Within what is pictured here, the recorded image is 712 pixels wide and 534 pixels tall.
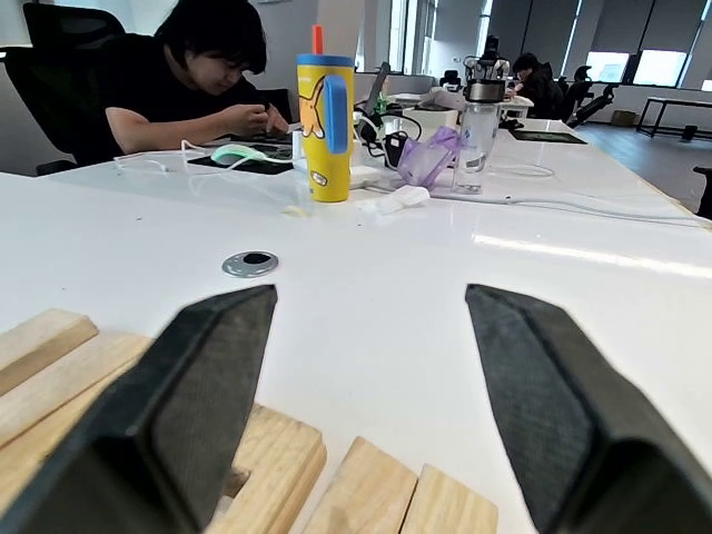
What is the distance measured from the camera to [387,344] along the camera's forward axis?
0.266 metres

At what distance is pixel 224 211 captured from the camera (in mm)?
507

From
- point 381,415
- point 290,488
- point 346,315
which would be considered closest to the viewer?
point 290,488

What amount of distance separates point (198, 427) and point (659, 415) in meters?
0.077

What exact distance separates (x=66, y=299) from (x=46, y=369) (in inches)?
5.03

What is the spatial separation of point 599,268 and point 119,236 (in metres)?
0.569

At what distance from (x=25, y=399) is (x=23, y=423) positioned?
0.064 ft

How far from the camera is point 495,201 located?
58.1cm

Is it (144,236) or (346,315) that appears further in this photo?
(144,236)

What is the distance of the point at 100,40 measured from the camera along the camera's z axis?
94.1 cm

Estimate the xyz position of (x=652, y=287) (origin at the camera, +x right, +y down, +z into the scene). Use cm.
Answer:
(30.6, 0.4, 35.2)

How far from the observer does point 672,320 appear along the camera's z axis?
0.303 metres

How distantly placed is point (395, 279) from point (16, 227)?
19.27 inches

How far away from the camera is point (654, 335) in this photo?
285mm

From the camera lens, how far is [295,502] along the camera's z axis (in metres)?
0.154

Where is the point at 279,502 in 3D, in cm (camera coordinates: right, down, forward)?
(-3.4, 9.2, 14.3)

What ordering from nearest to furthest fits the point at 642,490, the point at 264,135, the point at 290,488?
the point at 642,490, the point at 290,488, the point at 264,135

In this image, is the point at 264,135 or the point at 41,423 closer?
the point at 41,423

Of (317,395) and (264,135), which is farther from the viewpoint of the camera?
(264,135)

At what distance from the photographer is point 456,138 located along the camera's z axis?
0.604 metres

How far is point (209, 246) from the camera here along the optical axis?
0.404 meters

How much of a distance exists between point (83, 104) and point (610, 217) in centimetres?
126.0

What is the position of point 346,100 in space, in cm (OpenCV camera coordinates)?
(-1.8, -24.9, 46.0)
